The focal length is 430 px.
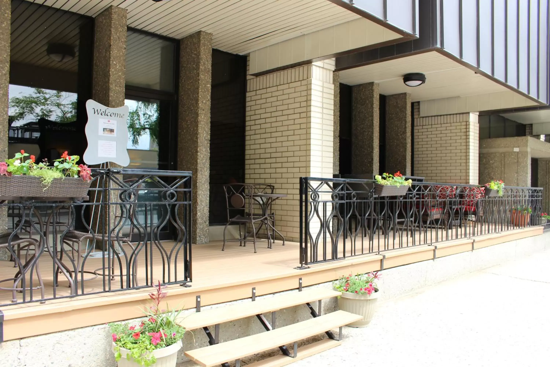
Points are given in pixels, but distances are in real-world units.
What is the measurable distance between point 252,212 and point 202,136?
137cm

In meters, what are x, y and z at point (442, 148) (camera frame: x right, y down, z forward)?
(3.96, -0.82, 10.15)

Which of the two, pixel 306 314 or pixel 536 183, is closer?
pixel 306 314

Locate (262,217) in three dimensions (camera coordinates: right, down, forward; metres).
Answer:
(-0.16, 0.43, 5.48)

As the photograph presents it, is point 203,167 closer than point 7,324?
No

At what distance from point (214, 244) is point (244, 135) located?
207cm

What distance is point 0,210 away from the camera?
164 inches

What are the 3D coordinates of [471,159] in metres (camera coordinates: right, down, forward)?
(4.50, -0.54, 9.79)

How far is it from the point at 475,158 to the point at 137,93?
774cm

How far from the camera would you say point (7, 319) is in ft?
8.07

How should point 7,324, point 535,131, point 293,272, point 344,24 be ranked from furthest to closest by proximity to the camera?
1. point 535,131
2. point 344,24
3. point 293,272
4. point 7,324

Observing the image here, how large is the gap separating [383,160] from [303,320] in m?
6.11

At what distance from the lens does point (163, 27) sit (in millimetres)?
5738

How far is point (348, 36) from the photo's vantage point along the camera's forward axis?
18.4ft

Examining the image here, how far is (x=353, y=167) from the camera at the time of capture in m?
8.69

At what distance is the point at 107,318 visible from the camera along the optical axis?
288 centimetres

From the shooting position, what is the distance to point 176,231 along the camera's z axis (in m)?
6.19

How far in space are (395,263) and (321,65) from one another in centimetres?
303

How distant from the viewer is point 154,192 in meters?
6.07

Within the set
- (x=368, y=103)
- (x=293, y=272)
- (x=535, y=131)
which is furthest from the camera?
(x=535, y=131)

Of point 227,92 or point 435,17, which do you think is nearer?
point 435,17

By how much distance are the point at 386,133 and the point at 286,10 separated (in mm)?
5190

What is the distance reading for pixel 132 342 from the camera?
2.71 metres
